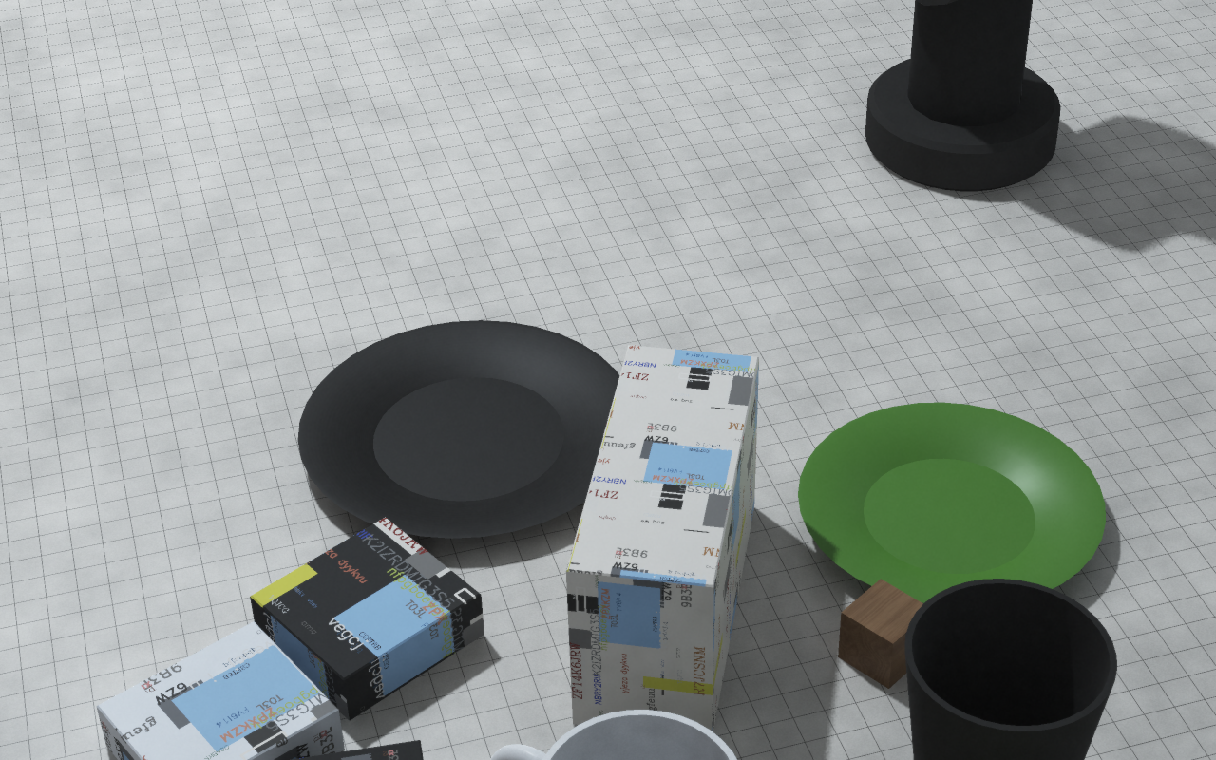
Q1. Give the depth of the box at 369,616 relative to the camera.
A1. Approximately 103 cm.

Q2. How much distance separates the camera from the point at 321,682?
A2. It's roughly 102 cm from the lens.

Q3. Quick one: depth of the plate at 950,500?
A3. I'd say 112 cm.

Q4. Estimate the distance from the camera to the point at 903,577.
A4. About 107 cm.

